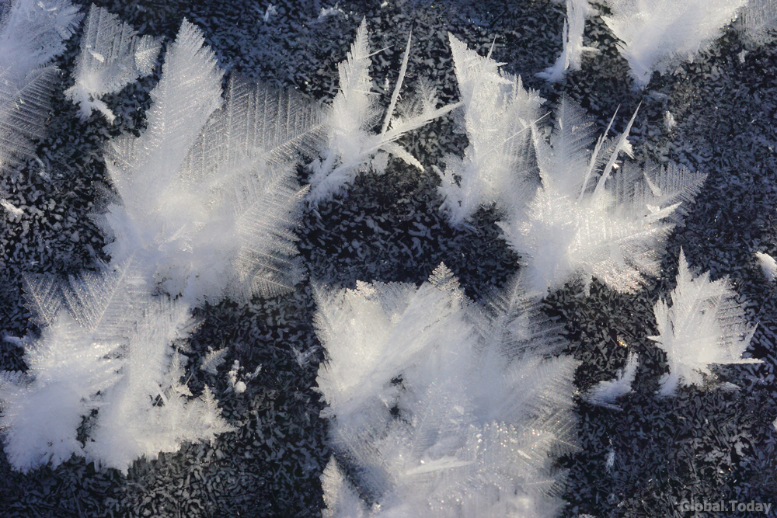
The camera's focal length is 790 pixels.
Question: The frost crystal at [211, 181] width? Reply in plain English.
Answer: Looks like 1.1 inches.

Question: how far away is the frost crystal at [211, 181] from the camera in this shot
Reply in plain English.
Answer: Somewhere near 4.6 inches.

